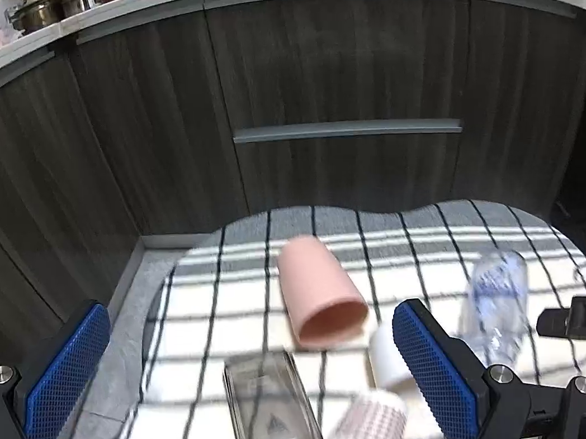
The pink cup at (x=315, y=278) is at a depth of 316mm.
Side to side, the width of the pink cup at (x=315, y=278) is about 66mm.
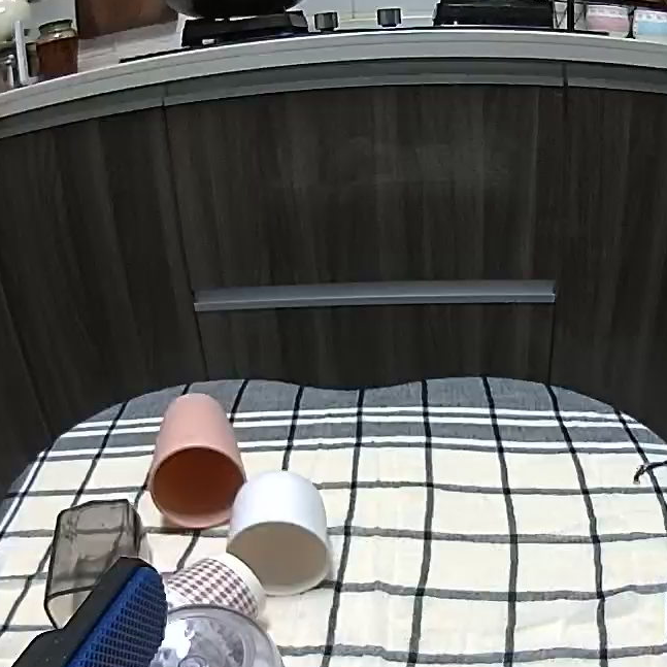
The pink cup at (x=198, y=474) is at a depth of 480mm.
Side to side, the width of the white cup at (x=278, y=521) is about 63mm.
